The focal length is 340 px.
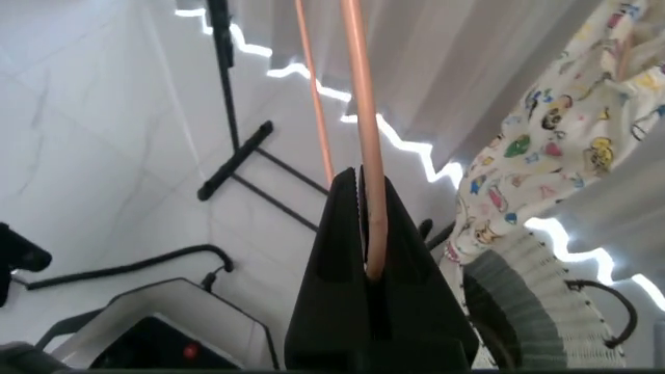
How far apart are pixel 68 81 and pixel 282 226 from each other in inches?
39.04

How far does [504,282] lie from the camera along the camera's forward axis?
94.5cm

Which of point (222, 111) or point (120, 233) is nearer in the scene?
point (120, 233)

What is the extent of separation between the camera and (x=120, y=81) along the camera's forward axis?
1290mm

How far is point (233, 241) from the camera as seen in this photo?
3.609 feet

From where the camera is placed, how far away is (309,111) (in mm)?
1372

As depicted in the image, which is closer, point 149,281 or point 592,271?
point 149,281

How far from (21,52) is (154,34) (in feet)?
1.58

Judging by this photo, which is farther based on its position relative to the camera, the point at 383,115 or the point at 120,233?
the point at 383,115

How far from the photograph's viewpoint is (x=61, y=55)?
4.263 ft

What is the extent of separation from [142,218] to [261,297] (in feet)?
1.52

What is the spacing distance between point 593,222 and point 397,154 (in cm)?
75.1

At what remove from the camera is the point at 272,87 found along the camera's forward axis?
1397mm

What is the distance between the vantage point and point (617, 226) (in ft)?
3.79

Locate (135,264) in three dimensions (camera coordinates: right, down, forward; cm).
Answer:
(-59.5, 23.8, 100.8)

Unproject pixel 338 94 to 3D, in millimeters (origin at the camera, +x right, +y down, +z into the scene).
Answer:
(27, -384, 1405)

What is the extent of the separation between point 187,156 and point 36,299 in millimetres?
593

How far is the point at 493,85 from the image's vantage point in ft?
3.30

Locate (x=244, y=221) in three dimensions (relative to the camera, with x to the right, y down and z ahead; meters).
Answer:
(-0.294, 0.121, 1.135)

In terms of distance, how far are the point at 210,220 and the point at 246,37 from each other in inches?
32.61

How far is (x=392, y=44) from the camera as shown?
43.92 inches
